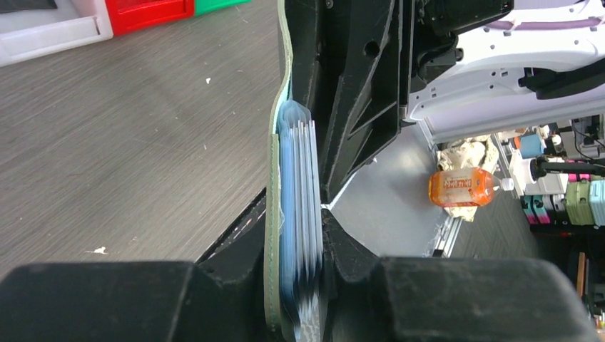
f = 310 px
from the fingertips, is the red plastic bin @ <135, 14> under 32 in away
yes
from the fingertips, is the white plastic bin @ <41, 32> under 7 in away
no
